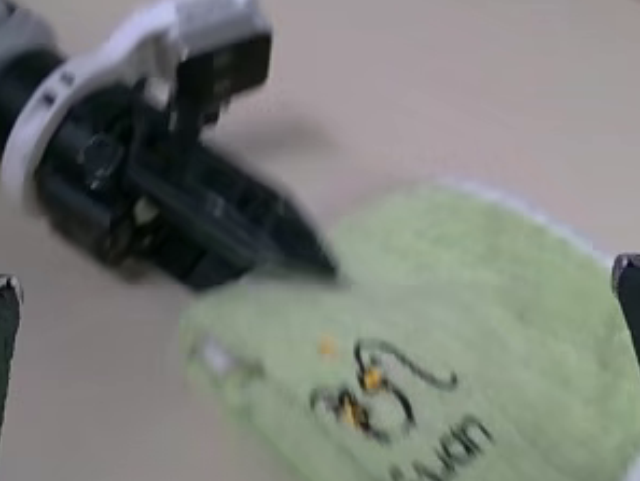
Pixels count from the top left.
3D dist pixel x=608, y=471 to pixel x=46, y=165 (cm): 21.1
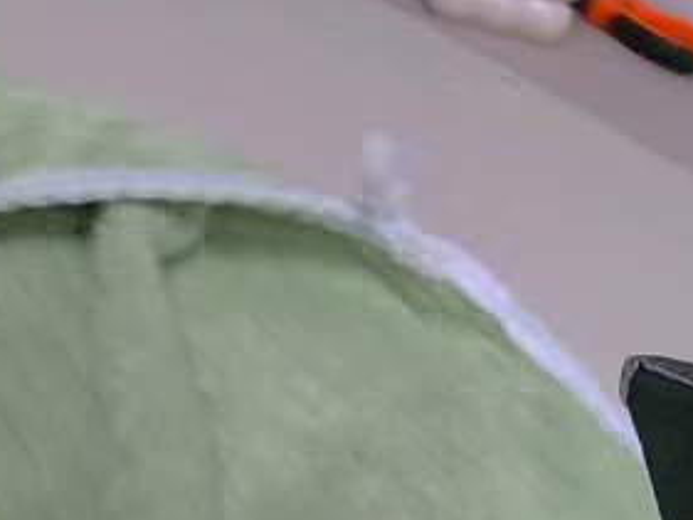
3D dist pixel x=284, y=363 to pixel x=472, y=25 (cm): 40.0
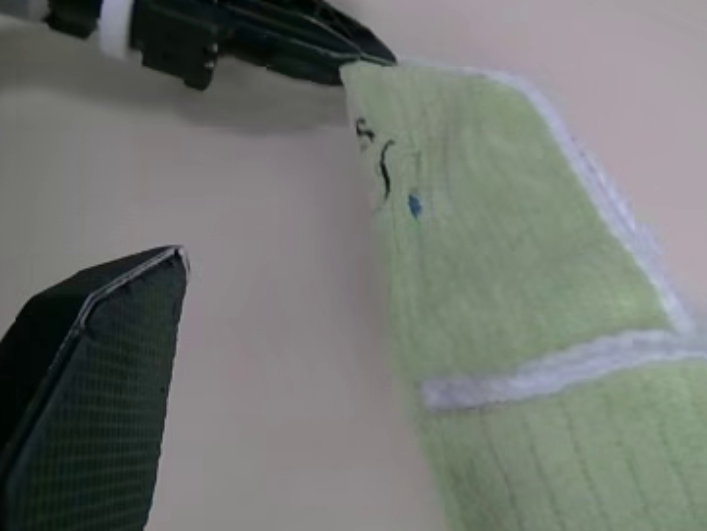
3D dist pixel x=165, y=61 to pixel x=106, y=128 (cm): 4.6
